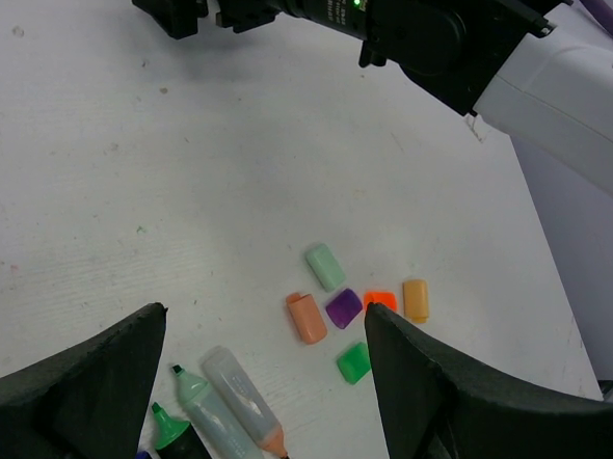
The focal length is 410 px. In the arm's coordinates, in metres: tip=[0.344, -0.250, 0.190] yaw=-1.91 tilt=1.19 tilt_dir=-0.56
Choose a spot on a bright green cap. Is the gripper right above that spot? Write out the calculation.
Bright green cap: at (354, 361)
Spot straight below the gripper: (162, 336)
Error right in the image ≈ 0.173 m
Error up in the image ≈ -0.018 m
Image right, in the arm's axes = (cos(yaw), sin(yaw)) = (cos(-1.91), sin(-1.91)) = (-0.333, -0.943)
Image up, in the arm's axes = (-sin(yaw), cos(yaw)) = (0.943, -0.333)
Move = error right × image right + error up × image up = 0.173 × (-0.333, -0.943) + (-0.018) × (0.943, -0.333) = (-0.075, -0.157) m
Target = tip + move = (0.344, -0.250) + (-0.075, -0.157) = (0.269, -0.407) m
Length of the move = √((-0.075)² + (-0.157)²) = 0.174 m
Lined up (within 0.02 m)? 0.174 ≥ 0.02, so no
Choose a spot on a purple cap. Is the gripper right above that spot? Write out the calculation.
Purple cap: at (345, 306)
Spot straight below the gripper: (162, 336)
Error right in the image ≈ 0.162 m
Error up in the image ≈ 0.032 m
Image right, in the arm's axes = (cos(yaw), sin(yaw)) = (cos(-1.91), sin(-1.91)) = (-0.333, -0.943)
Image up, in the arm's axes = (-sin(yaw), cos(yaw)) = (0.943, -0.333)
Move = error right × image right + error up × image up = 0.162 × (-0.333, -0.943) + 0.032 × (0.943, -0.333) = (-0.024, -0.163) m
Target = tip + move = (0.344, -0.250) + (-0.024, -0.163) = (0.320, -0.413) m
Length of the move = √((-0.024)² + (-0.163)²) = 0.165 m
Lined up (within 0.02 m)? 0.165 ≥ 0.02, so no
